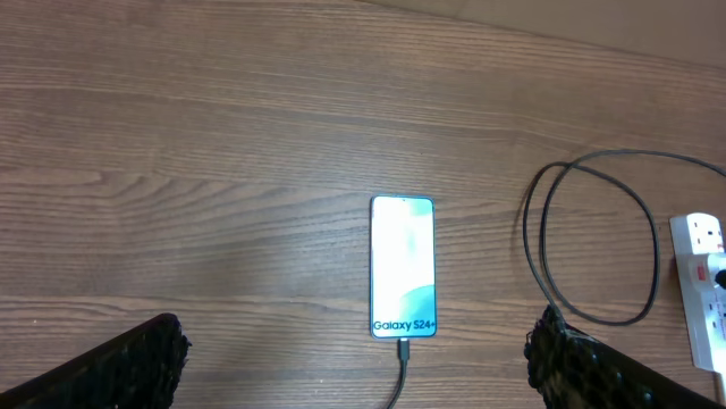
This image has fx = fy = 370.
[request] how far is the phone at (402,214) in front of gripper along the direction its pointing
[reply] around 30.7 cm
[request] How much left-right adjustment before the fingers are lined up with the phone?
[reply] right 4.4 cm
